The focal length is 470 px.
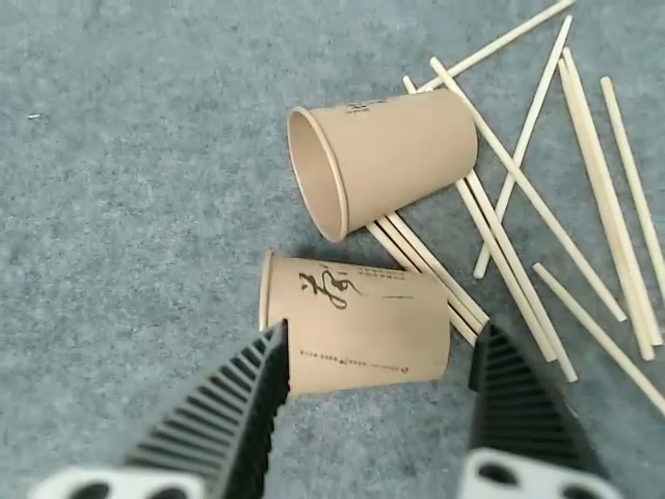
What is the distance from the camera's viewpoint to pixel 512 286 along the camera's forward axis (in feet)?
0.87

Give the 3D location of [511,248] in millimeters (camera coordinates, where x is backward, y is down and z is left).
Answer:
(-270, -1, -104)

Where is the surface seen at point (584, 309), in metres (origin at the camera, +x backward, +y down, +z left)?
(-0.263, 0.033, -0.142)

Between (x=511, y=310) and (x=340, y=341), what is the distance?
114 millimetres

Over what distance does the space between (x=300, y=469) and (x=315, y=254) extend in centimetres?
11.9

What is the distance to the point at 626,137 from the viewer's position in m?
0.28

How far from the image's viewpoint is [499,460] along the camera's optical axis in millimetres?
74

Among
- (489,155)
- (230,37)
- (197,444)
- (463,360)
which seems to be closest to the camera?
(197,444)

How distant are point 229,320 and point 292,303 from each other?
0.273 feet

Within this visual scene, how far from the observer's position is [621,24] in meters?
0.31

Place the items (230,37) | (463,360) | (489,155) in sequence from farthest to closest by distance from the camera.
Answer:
(230,37) → (489,155) → (463,360)

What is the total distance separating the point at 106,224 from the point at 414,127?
0.659ft

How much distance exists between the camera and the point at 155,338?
27.8cm

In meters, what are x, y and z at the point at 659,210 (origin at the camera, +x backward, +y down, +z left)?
(-0.273, -0.023, -0.191)

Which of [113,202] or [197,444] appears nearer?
[197,444]

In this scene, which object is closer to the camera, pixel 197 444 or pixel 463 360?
pixel 197 444

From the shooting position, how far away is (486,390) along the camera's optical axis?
93 millimetres

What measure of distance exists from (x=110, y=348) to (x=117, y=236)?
0.07 metres

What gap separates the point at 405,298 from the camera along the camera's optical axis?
0.22 metres

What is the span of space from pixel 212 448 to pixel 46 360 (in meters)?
0.25

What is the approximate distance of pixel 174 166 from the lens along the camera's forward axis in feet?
1.01

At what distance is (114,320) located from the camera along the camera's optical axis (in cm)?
28.3

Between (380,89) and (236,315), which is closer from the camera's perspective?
(236,315)
